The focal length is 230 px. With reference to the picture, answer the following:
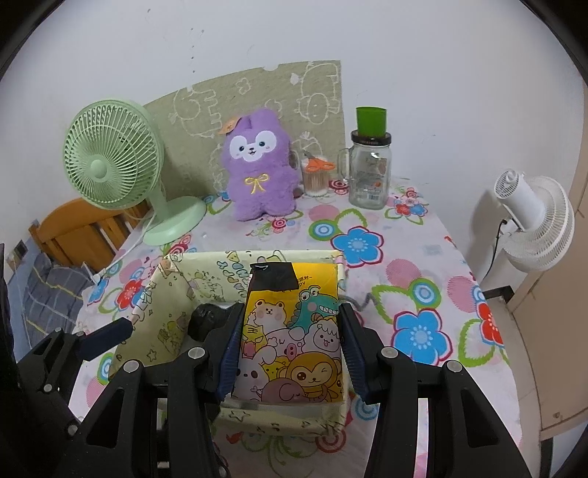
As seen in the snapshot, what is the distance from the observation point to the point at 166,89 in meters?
0.351

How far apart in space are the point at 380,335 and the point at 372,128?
30.6 centimetres

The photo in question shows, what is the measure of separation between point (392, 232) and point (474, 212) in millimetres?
459

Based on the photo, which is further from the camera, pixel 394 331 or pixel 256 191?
pixel 256 191

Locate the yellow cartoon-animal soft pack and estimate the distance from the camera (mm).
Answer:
[294, 331], 97 mm

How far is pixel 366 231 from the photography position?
0.362 m

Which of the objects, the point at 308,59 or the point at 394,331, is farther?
the point at 308,59

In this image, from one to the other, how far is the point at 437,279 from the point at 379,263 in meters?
0.092

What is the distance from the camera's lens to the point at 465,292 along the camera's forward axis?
0.245m

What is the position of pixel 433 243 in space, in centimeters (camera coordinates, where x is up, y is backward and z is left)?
(1.3, -32.0, -23.1)

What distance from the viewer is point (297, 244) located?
362mm

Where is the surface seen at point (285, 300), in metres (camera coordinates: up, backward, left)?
(-0.024, -0.107, 0.003)

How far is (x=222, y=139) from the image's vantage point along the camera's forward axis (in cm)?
45.0

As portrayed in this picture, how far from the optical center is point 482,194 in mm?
492

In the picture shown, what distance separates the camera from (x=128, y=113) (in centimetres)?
22.3

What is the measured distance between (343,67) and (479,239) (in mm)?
714

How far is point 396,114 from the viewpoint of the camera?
1.287ft

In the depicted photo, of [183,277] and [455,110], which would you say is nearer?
[183,277]
